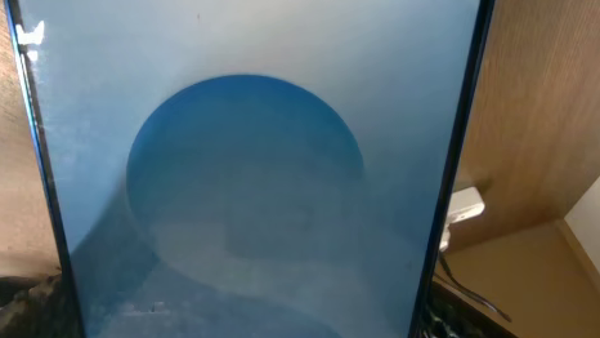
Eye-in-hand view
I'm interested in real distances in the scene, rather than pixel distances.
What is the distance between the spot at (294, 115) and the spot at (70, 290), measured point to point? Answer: The segment joining the spot at (294, 115) and the spot at (70, 290) has a length of 6.0 centimeters.
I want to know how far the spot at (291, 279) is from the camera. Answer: The distance from the camera to the spot at (291, 279) is 8.9 centimeters.
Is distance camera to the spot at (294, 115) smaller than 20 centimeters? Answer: yep
